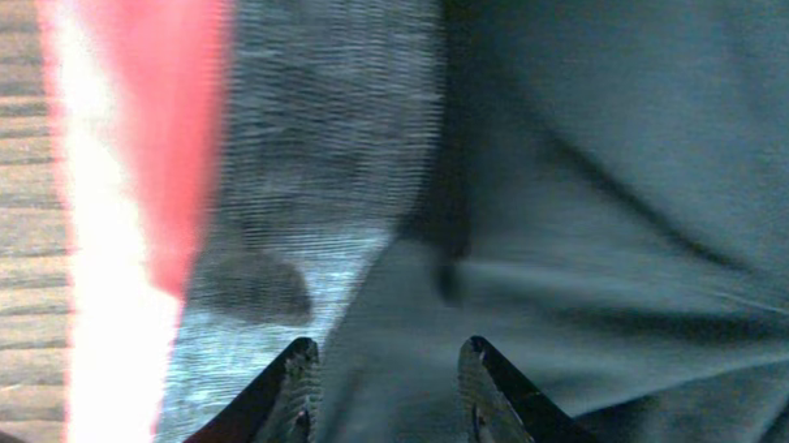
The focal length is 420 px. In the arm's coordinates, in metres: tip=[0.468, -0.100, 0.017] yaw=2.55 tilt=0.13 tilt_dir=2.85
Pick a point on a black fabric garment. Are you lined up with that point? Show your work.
Black fabric garment: at (598, 245)
Going straight down, the gripper lands at: (375, 285)
Gap right in the picture ≈ 0.064 m
Gap up in the picture ≈ 0.012 m
Picture right, in the arm's axes = (cos(yaw), sin(yaw)) = (cos(2.55), sin(2.55)) = (-0.830, 0.558)
Picture up, in the arm's axes = (-sin(yaw), cos(yaw)) = (-0.558, -0.830)
Move = gap right · picture right + gap up · picture up = 0.064 · (-0.830, 0.558) + 0.012 · (-0.558, -0.830) = (-0.060, 0.026) m
Target = tip + move = (0.468, -0.100) + (-0.060, 0.026) = (0.408, -0.074) m
Distance to move = √((-0.060)² + 0.026²) = 0.065 m
Lined up (within 0.02 m)? 0.065 ≥ 0.02, so no
